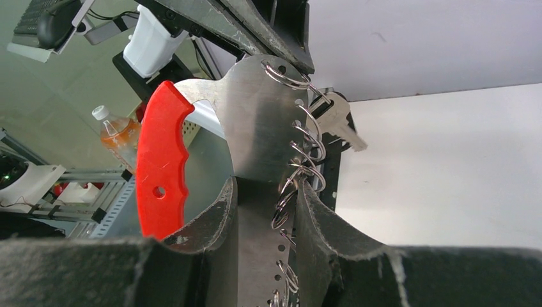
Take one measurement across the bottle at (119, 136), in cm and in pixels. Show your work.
True size ≈ 8.1 cm
Endpoints: (107, 148), (135, 121)
Size in the image = √((135 - 107)² + (148 - 121)²) = 39 px
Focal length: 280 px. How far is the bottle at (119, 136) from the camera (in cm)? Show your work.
Depth = focal length × true size / size in the image = 280 × 8.1 / 39 = 58.2 cm
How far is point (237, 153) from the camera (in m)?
0.139
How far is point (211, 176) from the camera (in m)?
0.625
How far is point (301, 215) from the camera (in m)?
0.094
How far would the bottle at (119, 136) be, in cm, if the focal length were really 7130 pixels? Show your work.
Depth = focal length × true size / size in the image = 7130 × 8.1 / 39 = 1480.8 cm
